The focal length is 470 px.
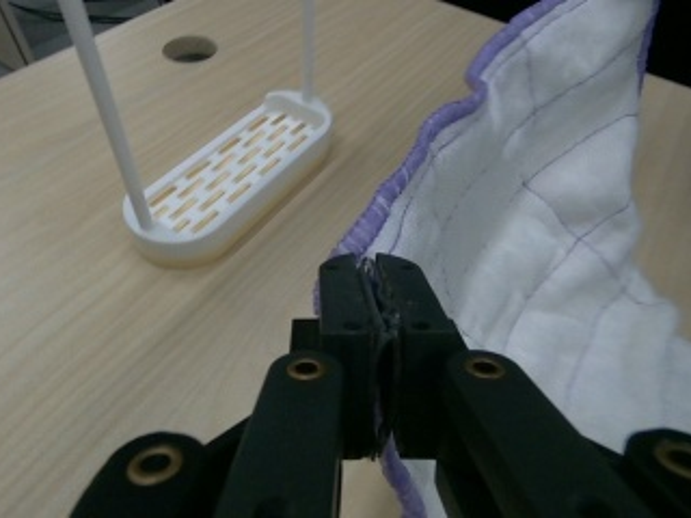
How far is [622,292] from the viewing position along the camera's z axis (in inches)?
10.45

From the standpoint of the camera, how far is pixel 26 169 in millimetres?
315

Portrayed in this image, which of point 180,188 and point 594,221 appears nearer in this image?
point 594,221

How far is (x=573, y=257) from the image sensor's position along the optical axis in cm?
25.3

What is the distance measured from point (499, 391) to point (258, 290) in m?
0.218

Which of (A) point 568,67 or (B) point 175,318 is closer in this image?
(A) point 568,67

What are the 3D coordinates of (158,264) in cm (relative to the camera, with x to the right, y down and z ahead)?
(-11.1, 0.3, 27.4)

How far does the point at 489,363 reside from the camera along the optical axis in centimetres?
7.2

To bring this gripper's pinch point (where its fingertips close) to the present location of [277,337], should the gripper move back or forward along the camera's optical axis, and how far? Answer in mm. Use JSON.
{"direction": "forward", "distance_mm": 140}

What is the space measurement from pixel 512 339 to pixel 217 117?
10.74 inches

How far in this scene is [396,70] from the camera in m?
0.430

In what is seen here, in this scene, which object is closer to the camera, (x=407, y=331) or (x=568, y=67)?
(x=407, y=331)

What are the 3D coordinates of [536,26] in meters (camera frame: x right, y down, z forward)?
(0.082, -0.100, 0.204)

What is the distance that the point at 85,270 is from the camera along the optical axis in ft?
0.880

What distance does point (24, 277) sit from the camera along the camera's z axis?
0.262 meters

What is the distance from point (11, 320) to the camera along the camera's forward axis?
24.5cm

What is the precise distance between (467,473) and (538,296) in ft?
0.644

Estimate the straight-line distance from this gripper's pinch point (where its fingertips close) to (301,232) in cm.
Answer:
19.2

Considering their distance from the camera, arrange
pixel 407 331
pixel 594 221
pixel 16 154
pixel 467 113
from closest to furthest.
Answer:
1. pixel 407 331
2. pixel 467 113
3. pixel 594 221
4. pixel 16 154

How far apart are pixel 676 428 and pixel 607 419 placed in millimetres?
35

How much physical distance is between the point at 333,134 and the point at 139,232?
0.562 ft

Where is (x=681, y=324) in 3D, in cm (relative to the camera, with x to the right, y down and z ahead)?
(19.7, 3.9, 28.1)

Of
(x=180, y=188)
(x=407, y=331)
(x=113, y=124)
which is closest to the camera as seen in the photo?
(x=407, y=331)

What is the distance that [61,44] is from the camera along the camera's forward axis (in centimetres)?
157.6

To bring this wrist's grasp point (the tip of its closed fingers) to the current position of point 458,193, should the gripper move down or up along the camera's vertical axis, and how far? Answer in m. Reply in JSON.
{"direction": "up", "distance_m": 0.034}

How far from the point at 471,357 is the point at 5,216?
32.2 cm

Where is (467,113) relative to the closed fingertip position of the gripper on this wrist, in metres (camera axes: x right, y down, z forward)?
(0.041, -0.063, 0.066)
